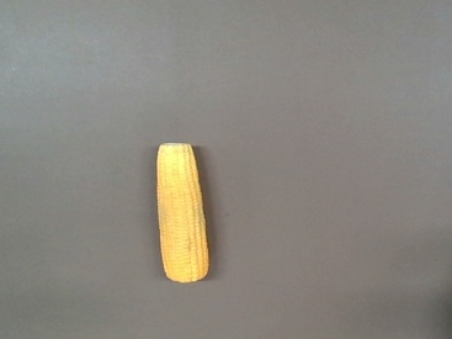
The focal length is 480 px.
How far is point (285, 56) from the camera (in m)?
0.52
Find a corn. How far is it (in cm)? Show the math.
Position in the image: (181, 213)
Edge pixels: (174, 144), (187, 281)
Apparent span = sqrt((187 - 174)**2 + (281 - 144)**2) = 138 px
Physical span ~ 15.0 cm
Depth = focal length * physical span / apparent span = 480 * 15.0 / 138 = 52.2 cm
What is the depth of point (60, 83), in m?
0.53
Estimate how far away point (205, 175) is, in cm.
54.4
